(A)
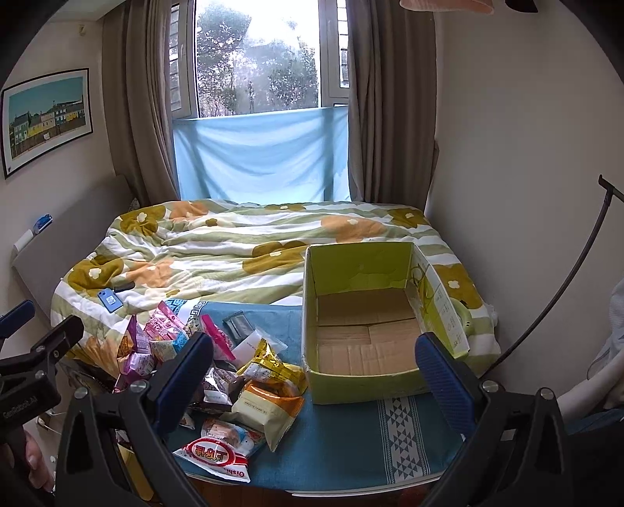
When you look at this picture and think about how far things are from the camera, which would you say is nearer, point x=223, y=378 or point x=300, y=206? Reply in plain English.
Point x=223, y=378 is the nearer one.
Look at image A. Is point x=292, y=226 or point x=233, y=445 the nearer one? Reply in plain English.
That would be point x=233, y=445.
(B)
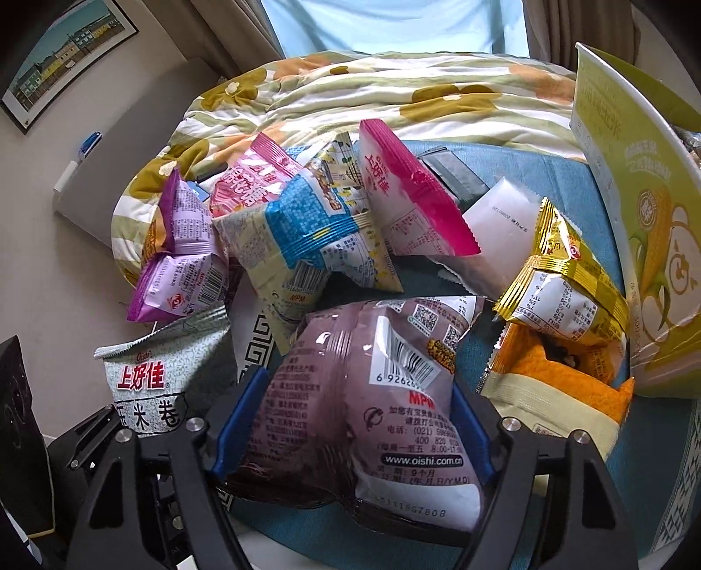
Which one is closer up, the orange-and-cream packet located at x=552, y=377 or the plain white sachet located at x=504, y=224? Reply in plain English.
The orange-and-cream packet.
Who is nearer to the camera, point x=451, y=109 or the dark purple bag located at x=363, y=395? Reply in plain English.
Pretty sure it's the dark purple bag located at x=363, y=395.
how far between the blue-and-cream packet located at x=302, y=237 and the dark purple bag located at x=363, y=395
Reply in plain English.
Around 8.7 cm, point to point.
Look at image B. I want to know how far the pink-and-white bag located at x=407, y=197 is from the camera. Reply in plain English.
Depth: 14.0 cm.
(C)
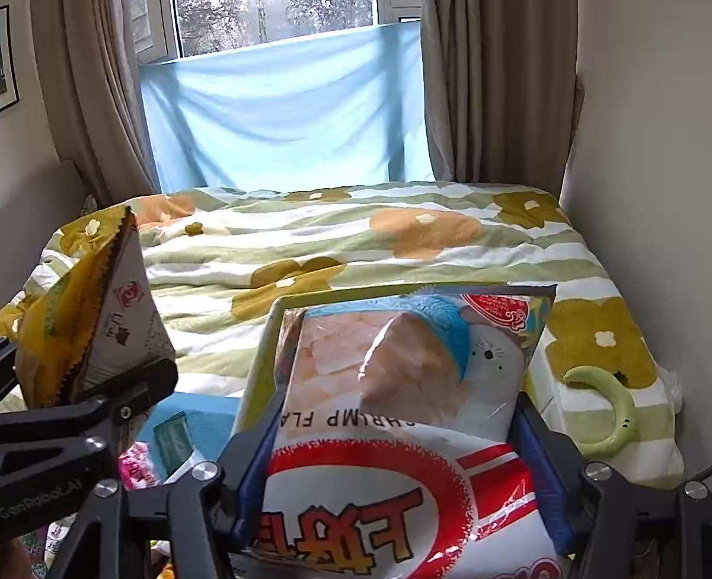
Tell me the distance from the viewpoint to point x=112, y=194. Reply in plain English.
Roughly 134.4 cm.
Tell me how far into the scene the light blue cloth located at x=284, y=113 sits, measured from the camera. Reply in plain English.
The light blue cloth located at x=284, y=113 sits about 133.1 cm away.
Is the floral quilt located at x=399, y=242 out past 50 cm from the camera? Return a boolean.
True
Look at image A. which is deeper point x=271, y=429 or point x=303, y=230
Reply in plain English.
The more distant is point x=303, y=230.
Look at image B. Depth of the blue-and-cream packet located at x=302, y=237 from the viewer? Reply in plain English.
That's 13.5 cm.
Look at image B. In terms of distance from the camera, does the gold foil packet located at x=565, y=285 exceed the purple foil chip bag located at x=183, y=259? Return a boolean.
False
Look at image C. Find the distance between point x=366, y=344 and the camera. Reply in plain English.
About 10.1 cm.
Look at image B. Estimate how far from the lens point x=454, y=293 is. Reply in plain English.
Approximately 17.0 cm.
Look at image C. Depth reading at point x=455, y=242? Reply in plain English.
It's about 91.1 cm away.
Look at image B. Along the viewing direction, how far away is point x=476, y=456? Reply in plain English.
6.6 cm.
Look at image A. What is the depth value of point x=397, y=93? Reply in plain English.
Close to 108.7 cm.
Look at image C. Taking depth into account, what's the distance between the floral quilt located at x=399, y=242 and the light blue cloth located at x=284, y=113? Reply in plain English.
They're about 82.3 cm apart.
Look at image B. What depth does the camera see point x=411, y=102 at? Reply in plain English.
The camera is 57.8 cm from point x=411, y=102.
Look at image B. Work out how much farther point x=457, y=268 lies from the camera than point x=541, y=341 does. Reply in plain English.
Just about 4.9 cm.
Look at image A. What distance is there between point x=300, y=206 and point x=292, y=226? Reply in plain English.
That's roughly 27.7 cm.
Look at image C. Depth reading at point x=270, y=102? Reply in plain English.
Close to 130.4 cm.
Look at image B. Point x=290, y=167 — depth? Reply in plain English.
About 21.4 cm.
